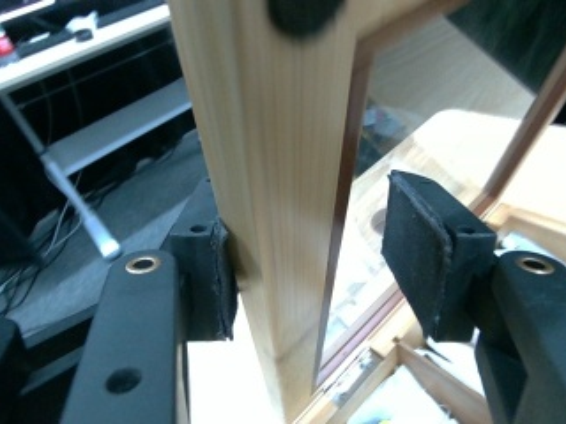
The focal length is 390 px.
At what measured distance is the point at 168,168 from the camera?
2055mm

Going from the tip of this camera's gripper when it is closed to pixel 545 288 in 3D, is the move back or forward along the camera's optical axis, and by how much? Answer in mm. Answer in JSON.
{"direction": "back", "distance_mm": 49}

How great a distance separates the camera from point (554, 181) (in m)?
0.403

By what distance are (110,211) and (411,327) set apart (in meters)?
1.856

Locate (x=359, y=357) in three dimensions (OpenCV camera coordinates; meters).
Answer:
(0.046, 0.086, 0.226)

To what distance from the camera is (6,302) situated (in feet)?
4.884

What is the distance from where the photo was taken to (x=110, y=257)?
5.076ft

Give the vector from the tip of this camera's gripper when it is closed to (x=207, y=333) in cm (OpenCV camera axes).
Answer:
(-2.7, 2.4, -2.9)

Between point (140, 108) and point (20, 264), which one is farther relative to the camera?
point (140, 108)

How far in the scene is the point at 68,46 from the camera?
1297 millimetres

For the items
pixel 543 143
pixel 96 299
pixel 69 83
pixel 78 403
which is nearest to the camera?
pixel 78 403

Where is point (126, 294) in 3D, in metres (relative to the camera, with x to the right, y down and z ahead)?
(-0.026, 0.014, 0.064)

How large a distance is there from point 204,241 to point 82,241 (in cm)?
184.4

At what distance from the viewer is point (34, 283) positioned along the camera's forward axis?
5.077 feet

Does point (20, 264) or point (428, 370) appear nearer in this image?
point (428, 370)

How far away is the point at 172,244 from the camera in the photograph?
7.9cm

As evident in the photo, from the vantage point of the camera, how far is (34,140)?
1524 mm

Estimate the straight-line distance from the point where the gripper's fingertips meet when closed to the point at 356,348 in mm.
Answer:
146

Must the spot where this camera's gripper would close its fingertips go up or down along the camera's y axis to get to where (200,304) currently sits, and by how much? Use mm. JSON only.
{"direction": "down", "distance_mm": 18}

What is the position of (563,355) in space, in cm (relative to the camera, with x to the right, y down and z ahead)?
(3.8, 2.0, 5.1)

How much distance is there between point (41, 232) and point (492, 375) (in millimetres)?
2084

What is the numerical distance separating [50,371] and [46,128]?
77.64 inches

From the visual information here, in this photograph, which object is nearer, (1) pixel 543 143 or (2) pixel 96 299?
(1) pixel 543 143

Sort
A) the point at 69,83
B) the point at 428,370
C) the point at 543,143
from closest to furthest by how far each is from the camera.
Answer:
the point at 428,370 → the point at 543,143 → the point at 69,83

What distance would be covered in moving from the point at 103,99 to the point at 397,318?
1.945m

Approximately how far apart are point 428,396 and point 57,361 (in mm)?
217

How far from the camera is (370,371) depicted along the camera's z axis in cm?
22.1
